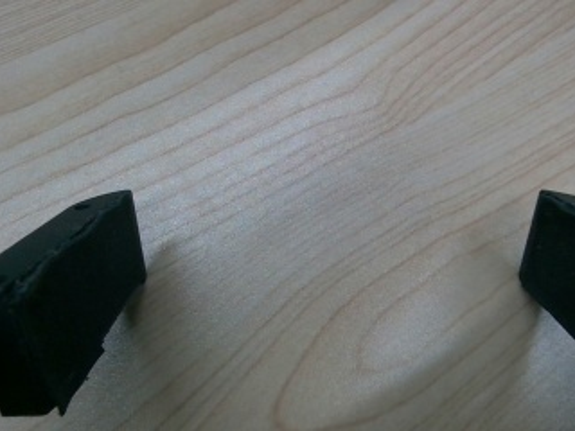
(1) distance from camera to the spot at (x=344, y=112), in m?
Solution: 0.115
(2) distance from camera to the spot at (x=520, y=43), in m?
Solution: 0.125
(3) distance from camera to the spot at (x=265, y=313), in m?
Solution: 0.094
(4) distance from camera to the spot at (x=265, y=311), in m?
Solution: 0.094
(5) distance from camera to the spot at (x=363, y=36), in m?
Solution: 0.126
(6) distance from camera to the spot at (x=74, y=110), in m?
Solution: 0.116
